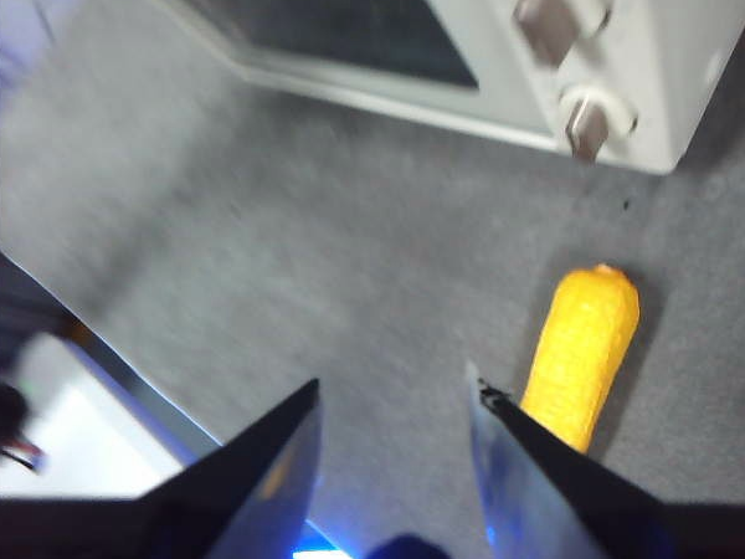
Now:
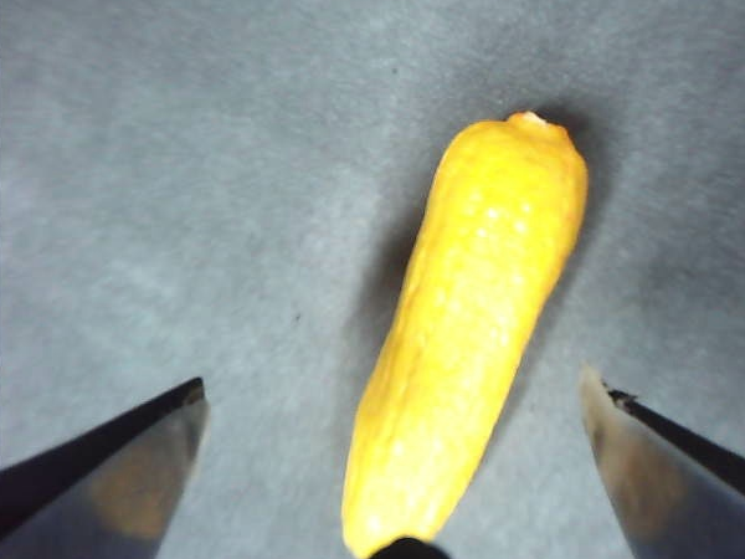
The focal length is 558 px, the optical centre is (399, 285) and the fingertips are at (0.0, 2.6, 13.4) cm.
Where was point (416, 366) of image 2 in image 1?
[542, 381]
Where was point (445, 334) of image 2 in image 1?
[556, 368]
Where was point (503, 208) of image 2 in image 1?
[586, 303]
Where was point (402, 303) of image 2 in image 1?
[535, 357]
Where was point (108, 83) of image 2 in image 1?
[394, 268]
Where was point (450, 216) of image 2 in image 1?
[558, 310]
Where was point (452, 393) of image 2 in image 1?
[561, 395]
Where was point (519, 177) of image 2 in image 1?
[594, 290]
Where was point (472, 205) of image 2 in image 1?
[571, 304]
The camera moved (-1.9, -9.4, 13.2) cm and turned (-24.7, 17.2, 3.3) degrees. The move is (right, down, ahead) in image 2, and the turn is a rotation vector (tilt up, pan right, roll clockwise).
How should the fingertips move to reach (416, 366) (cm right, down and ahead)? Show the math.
Same point in image 1: (542, 381)
Lens distortion: small
With the camera's turn undone = (542, 381) rotated by (24.7, -17.2, -3.3) degrees = (368, 132)
Disparity in y = 132 − 366 = -234 px
Pixels from centre = 132 − 285 = -153 px
Depth = (focal length × move down − pixels from centre × move ahead) / disparity = (558 × (-9.4) − (-153) × 13.2) / (-234) = (-5245.2 − (-2019.6)) / (-234) = -3225.6 / (-234) = 13.8 cm
Right of the camera = (x − centre x) × depth / focal length = (416 − 399) × 13.8 / 558 = 0.4 cm
Down from the camera = (y − centre y) × depth / focal length = (366 − 285) × 13.8 / 558 = 2.0 cm
From the fingertips = (right, down, depth) − fingertips = (0.4, 2.0, 13.8) − (0.0, 2.6, 13.4) = (0.4, -0.6, 0.4) cm
Between the fingers? maybe
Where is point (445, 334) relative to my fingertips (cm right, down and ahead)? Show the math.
Same point in image 1: (556, 368)
Lens distortion: small
With the camera's turn undone = (556, 368) rotated by (24.7, -17.2, -3.3) degrees = (382, 118)
Disparity in y = 118 − 334 = -216 px
Pixels from centre = 118 − 285 = -167 px
Depth = (focal length × move down − pixels from centre × move ahead) / disparity = (558 × (-9.4) − (-167) × 13.2) / (-216) = (-5245.2 − (-2204.4)) / (-216) = -3040.8 / (-216) = 14.1 cm
Right of the camera = (x − centre x) × depth / focal length = (445 − 399) × 14.1 / 558 = 1.2 cm
Down from the camera = (y − centre y) × depth / focal length = (334 − 285) × 14.1 / 558 = 1.2 cm
From the fingertips = (right, down, depth) − fingertips = (1.2, 1.2, 14.1) − (0.0, 2.6, 13.4) = (1.2, -1.4, 0.7) cm
Between the fingers? maybe
